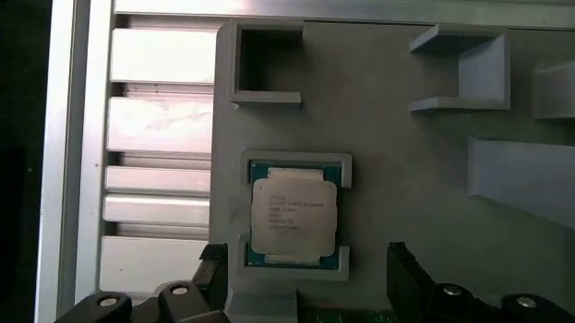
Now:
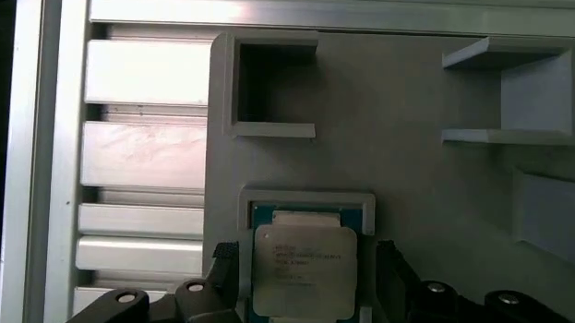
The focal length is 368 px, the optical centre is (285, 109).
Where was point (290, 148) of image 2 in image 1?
[282, 118]
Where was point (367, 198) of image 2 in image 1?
[345, 158]
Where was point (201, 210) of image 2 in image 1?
[208, 171]
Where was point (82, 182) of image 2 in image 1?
[108, 148]
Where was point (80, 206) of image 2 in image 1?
[107, 168]
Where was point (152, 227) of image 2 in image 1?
[167, 186]
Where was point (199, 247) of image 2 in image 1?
[207, 203]
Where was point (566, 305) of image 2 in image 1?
[510, 247]
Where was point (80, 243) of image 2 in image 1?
[107, 199]
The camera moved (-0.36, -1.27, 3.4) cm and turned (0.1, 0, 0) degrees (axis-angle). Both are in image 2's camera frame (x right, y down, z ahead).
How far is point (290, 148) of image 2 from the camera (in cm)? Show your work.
In image 1: (282, 118)
Lens distortion: small
Without the rotation = (282, 118) rotated by (-0.1, 0, 0) degrees = (282, 119)
Disparity in y = 119 - 148 = -29 px
Pixels from centre = 119 - 109 = 10 px
Depth = (focal length · move down - pixels from centre · move ahead) / disparity = (368 · (-1.27) - 10 · 3.4) / (-29) = (-467.36 - 34) / (-29) = -501.36 / (-29) = 17.3 cm
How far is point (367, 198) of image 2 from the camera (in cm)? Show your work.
In image 1: (345, 158)
Lens distortion: small
Without the rotation = (345, 158) rotated by (-0.1, 0, 0) degrees = (345, 159)
Disparity in y = 159 - 198 = -39 px
Pixels from centre = 159 - 109 = 50 px
Depth = (focal length · move down - pixels from centre · move ahead) / disparity = (368 · (-1.27) - 50 · 3.4) / (-39) = (-467.36 - 170) / (-39) = -637.36 / (-39) = 16.3 cm
